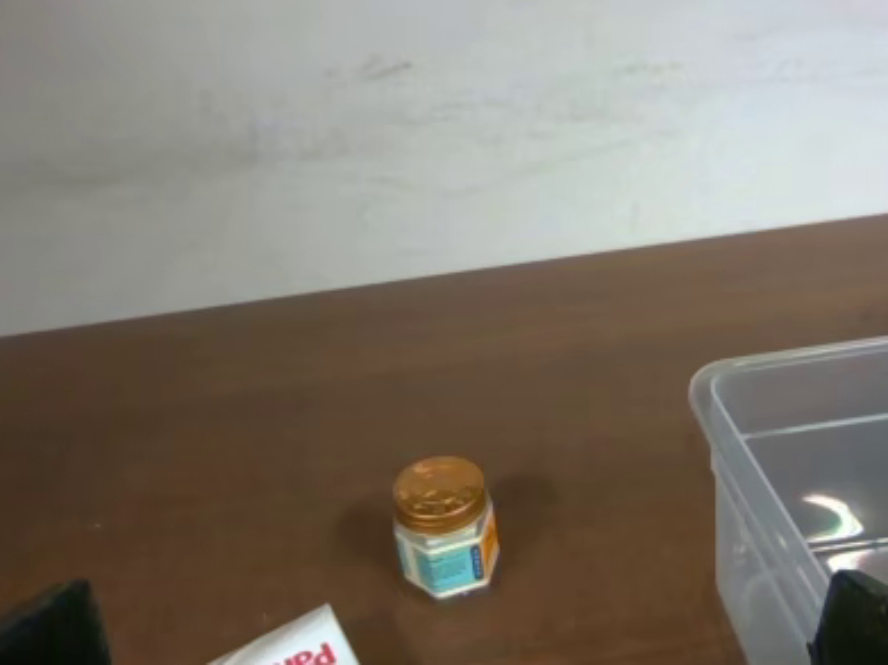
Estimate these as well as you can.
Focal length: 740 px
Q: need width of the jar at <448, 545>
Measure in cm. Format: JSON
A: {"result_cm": 4.3}
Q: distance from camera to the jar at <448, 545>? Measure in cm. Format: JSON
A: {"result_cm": 30.8}
